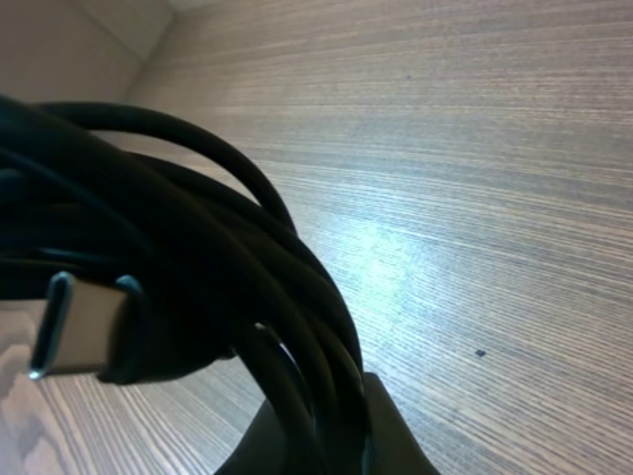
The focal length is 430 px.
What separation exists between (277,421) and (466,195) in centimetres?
25.8

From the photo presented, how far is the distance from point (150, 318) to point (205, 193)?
0.88 inches

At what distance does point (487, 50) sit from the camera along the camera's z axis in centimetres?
33.5

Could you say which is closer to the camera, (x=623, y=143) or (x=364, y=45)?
(x=623, y=143)

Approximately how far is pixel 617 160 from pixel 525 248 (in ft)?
0.244

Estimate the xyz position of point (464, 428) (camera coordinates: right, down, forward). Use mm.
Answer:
(83, 107, 235)

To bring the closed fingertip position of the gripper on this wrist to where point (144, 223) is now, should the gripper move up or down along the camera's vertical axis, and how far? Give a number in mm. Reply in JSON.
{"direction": "up", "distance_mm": 37}

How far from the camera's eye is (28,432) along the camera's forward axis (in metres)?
0.495

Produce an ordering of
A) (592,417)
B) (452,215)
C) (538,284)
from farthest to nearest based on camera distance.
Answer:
(452,215), (538,284), (592,417)

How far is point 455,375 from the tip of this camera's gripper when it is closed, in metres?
0.180

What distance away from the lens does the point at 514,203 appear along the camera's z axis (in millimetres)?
270

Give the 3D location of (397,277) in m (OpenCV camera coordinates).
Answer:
(0.057, 0.028, 0.299)

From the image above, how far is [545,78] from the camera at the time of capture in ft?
0.967

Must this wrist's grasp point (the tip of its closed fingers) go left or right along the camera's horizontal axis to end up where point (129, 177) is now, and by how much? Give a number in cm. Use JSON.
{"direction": "left", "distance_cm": 2.8}

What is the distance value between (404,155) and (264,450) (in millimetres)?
306

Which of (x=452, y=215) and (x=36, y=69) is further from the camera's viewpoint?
(x=36, y=69)

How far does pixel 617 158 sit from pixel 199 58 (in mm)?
574

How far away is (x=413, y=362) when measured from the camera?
0.268 metres

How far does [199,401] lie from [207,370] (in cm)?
2.6

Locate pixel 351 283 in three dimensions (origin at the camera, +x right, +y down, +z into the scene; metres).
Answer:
(0.026, 0.034, 0.320)

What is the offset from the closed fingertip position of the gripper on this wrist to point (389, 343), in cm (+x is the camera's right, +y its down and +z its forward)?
(4.5, 3.6, 18.8)

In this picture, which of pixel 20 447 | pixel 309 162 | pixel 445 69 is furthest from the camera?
pixel 20 447

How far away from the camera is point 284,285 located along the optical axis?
0.076 metres

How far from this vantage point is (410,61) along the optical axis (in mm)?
380

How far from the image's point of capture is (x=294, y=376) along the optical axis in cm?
7.4

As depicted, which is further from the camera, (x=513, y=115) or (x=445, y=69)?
(x=445, y=69)

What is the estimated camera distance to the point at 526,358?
231 millimetres
